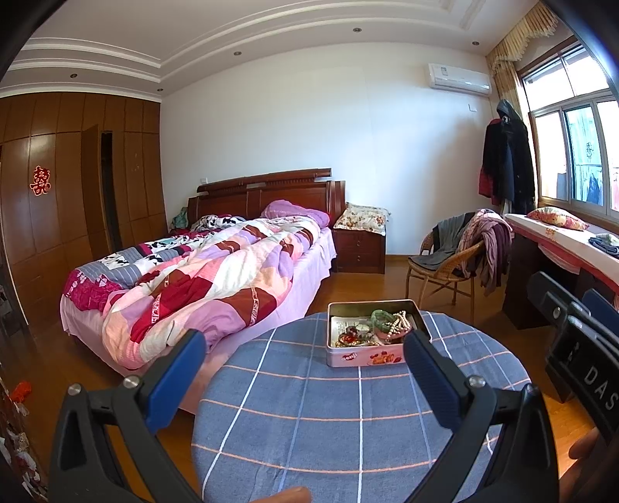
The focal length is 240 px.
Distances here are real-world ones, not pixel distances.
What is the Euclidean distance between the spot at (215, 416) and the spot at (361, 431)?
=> About 22 cm.
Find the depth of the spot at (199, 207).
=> About 282 cm.
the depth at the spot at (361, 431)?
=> About 26 cm.
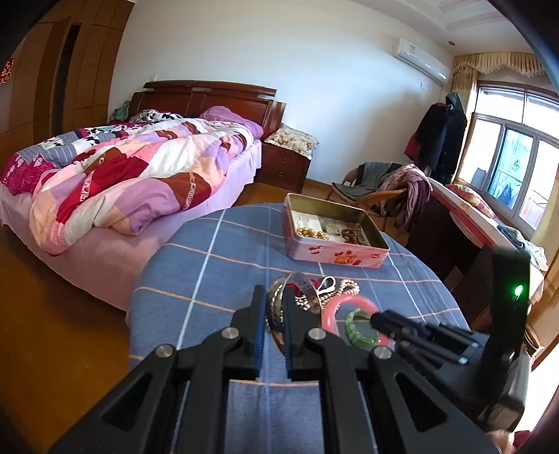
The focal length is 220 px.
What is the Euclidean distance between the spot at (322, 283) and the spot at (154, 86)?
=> About 301 cm.
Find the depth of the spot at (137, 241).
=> About 50 cm.
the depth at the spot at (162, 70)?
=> About 186 cm.
